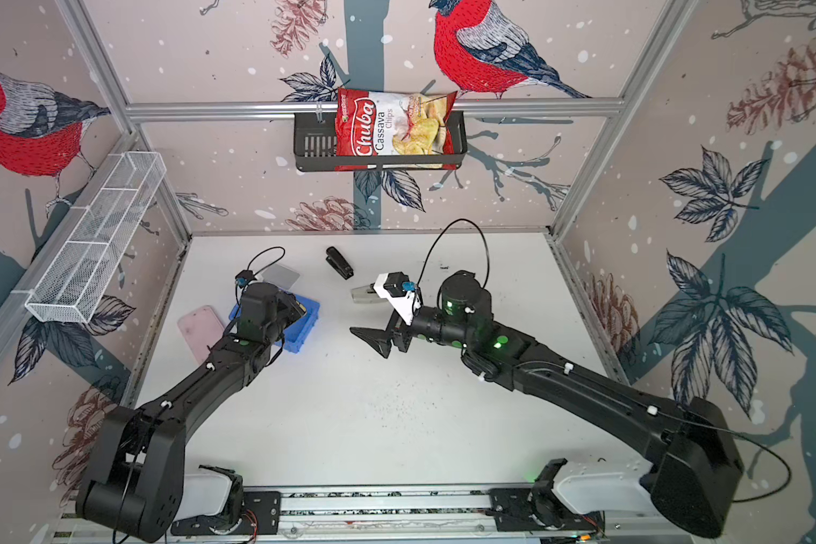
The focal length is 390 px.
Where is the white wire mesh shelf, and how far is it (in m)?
(68, 290), 0.707 m
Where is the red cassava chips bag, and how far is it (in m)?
(367, 122), 0.890 m
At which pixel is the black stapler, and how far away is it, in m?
(344, 269), 1.103 m
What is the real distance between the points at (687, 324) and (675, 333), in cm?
3.9
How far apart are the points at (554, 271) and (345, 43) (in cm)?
84.2
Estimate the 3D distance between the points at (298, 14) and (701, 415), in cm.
93.7
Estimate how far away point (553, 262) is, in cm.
116.7
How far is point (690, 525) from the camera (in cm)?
43.4
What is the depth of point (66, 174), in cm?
78.3
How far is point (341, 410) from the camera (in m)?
0.892
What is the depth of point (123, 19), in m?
0.808
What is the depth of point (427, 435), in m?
0.845
